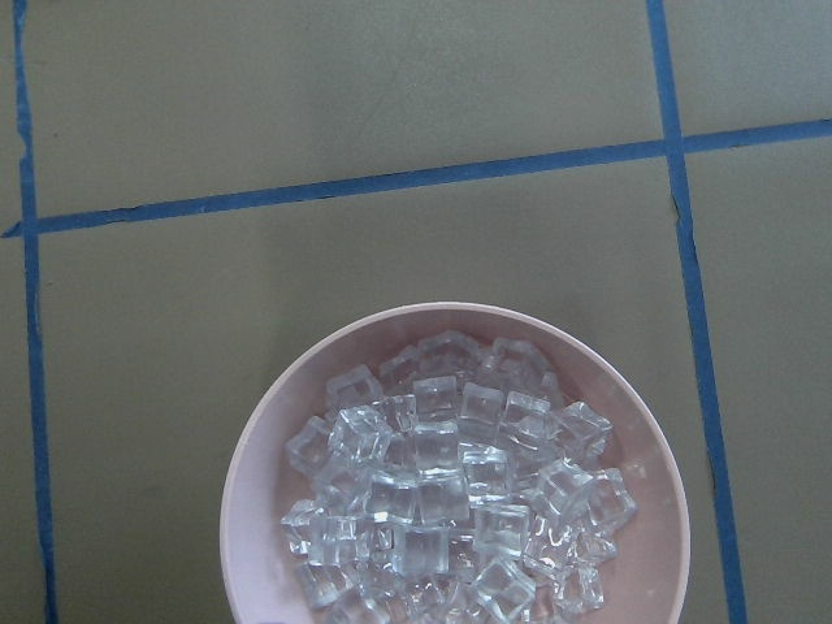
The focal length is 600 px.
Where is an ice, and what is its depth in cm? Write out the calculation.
Location: (307, 449)
Opposite edges: (292, 466), (330, 427)
Span in the image = sqrt((330 - 292)^2 + (466 - 427)^2) = 54 px
Actual span ≈ 2.8 cm
Depth = focal length * actual span / span in the image = 600 * 2.8 / 54 = 31.1 cm
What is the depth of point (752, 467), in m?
0.345
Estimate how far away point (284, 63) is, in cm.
38.1
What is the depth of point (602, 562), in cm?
30.3
